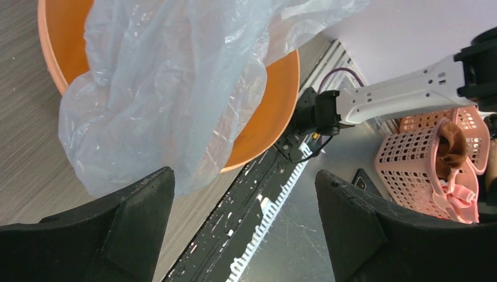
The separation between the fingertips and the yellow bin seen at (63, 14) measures 0.191 meters.
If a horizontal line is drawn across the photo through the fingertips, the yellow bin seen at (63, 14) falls above it.
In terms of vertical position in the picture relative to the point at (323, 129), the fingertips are further down.
